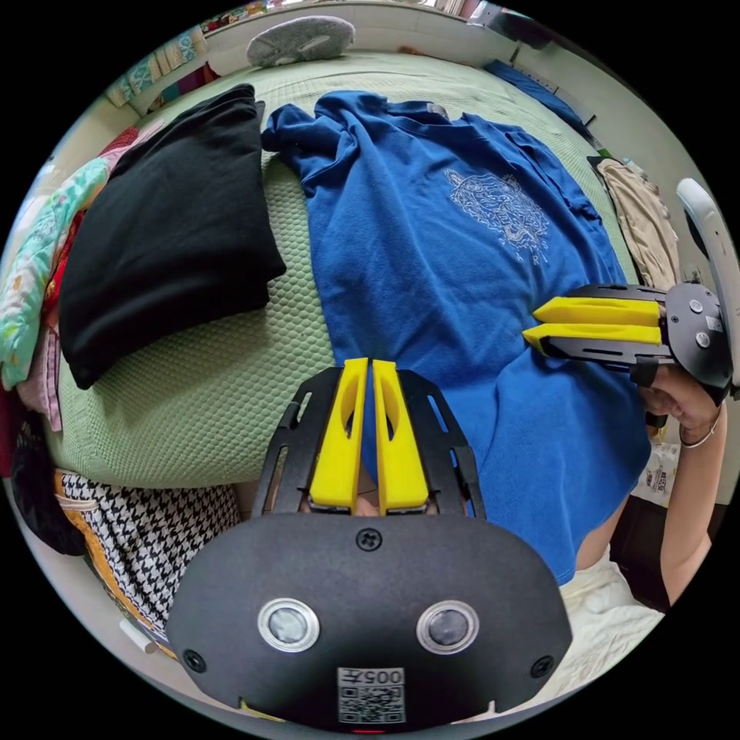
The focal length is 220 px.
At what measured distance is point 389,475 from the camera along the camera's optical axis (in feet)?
0.23

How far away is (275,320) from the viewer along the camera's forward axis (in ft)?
0.50

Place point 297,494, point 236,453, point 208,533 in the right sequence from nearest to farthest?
point 297,494
point 236,453
point 208,533

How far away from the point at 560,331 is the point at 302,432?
19.2 centimetres

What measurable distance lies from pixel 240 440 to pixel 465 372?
185 millimetres

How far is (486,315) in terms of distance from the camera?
149 millimetres

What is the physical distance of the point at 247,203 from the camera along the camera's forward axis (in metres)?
0.10

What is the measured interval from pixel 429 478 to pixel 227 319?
17.4 centimetres

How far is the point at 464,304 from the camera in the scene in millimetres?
149

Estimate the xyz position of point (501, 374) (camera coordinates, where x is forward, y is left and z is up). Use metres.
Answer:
(0.151, -0.099, 0.000)

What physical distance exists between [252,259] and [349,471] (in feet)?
0.42

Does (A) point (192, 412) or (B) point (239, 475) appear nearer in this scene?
(A) point (192, 412)

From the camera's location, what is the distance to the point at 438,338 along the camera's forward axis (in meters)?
0.15

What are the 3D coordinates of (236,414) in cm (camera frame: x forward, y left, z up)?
(14.8, 10.9, -3.2)

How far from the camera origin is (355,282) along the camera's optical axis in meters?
0.14

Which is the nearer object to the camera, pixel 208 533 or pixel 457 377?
pixel 457 377

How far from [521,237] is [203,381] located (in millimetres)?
304

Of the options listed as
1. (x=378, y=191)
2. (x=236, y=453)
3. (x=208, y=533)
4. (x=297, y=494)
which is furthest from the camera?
(x=208, y=533)

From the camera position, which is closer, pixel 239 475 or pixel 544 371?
pixel 544 371

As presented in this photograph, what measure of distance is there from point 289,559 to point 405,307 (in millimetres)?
147

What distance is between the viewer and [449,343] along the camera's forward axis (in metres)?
0.15

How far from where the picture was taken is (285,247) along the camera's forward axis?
0.15m

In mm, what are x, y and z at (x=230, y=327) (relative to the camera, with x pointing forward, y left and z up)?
(145, 112, 36)
